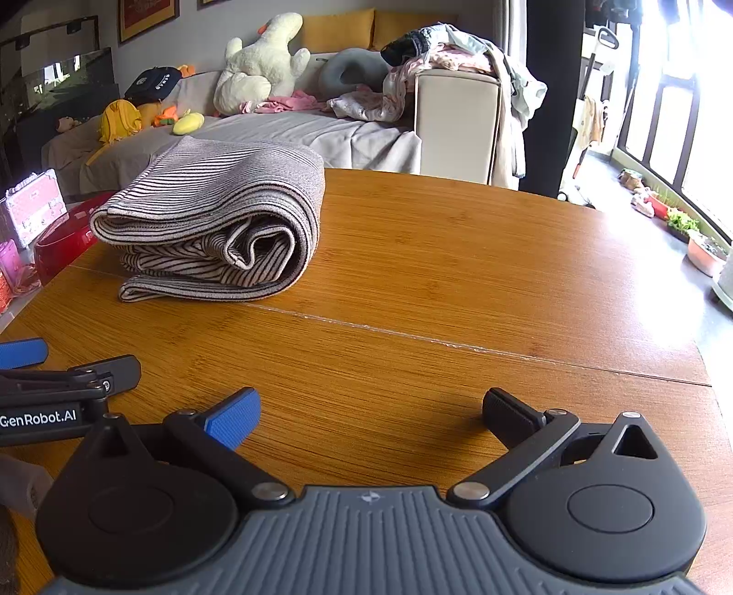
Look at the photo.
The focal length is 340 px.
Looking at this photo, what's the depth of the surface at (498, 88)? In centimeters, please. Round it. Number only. 74
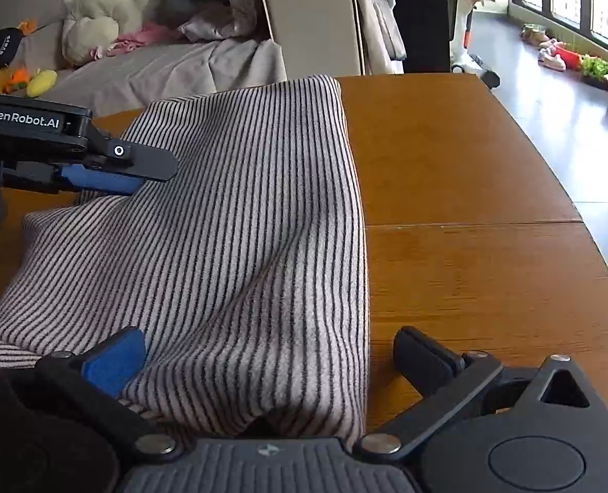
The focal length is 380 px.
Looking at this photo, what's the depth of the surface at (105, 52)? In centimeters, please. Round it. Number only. 130
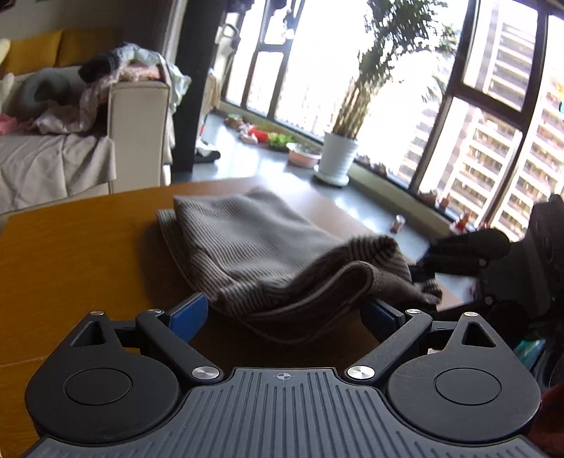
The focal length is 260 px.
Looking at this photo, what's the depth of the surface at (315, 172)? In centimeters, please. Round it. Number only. 223
